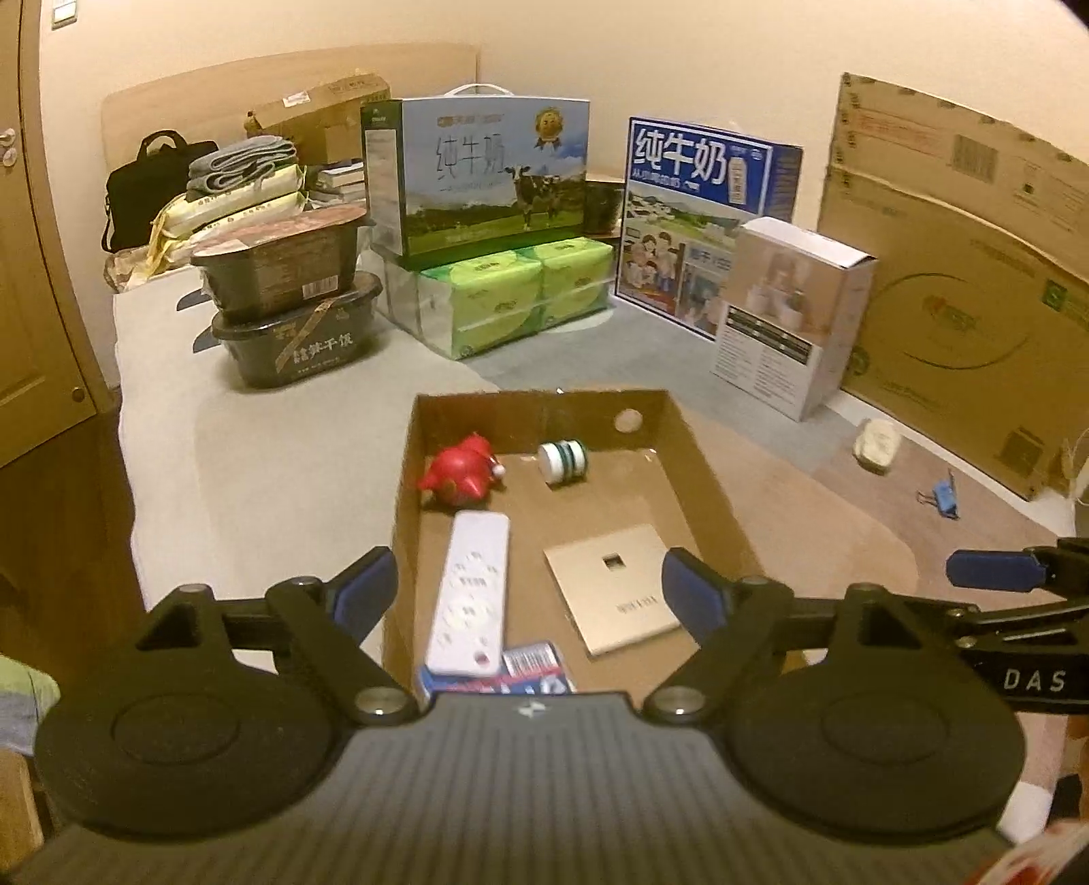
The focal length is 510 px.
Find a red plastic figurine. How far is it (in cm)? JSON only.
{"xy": [463, 471], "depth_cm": 36.2}
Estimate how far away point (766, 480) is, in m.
0.425
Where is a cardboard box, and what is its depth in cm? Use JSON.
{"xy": [795, 293], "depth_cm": 44.9}
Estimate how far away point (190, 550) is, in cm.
33.6
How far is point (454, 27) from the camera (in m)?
1.396
